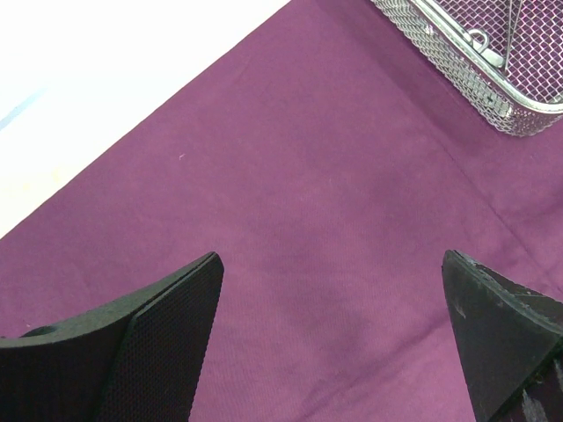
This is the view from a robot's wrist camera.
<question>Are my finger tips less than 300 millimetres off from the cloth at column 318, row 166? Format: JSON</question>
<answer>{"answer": true}</answer>
